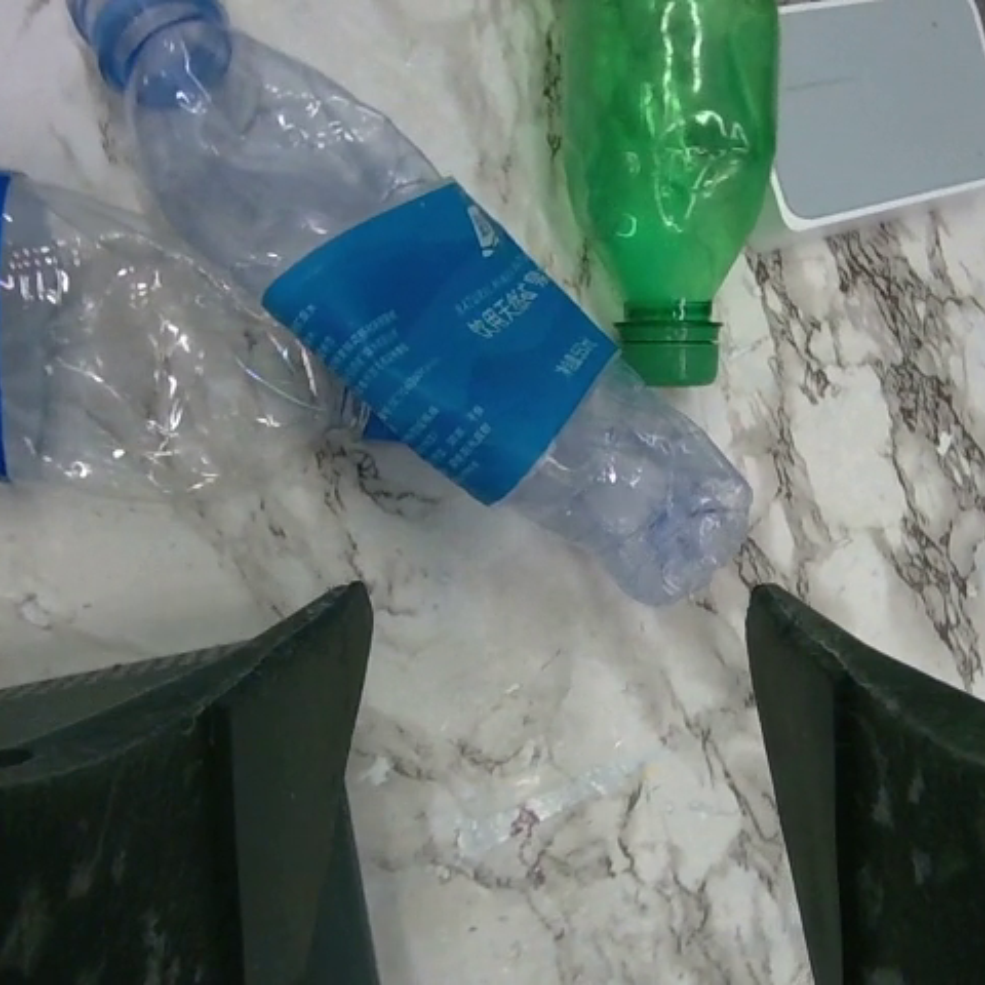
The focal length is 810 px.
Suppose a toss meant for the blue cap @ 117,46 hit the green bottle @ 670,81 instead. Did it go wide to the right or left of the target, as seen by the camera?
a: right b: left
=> a
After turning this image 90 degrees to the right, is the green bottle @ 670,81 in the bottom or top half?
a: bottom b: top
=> a
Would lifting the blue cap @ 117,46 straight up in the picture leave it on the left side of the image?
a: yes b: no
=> a
